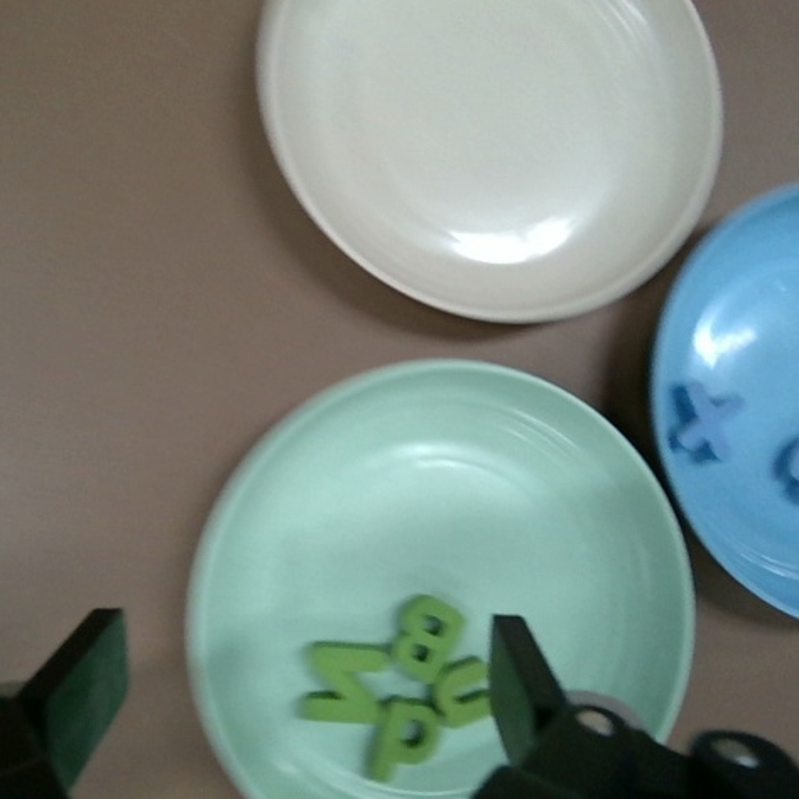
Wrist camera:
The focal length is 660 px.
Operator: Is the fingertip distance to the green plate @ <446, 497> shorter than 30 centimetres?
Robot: Yes.
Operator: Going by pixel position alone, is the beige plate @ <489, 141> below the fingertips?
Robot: No.
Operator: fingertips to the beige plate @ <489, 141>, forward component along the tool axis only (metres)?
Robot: 0.143 metres.
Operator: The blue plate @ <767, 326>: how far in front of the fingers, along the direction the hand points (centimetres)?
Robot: 15.0 centimetres.
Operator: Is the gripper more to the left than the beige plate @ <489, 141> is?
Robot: Yes.
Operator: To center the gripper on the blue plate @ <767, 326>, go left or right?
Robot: Right.
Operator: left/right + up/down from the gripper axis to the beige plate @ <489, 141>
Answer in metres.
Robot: Right 0.072 metres, up 0.167 metres.
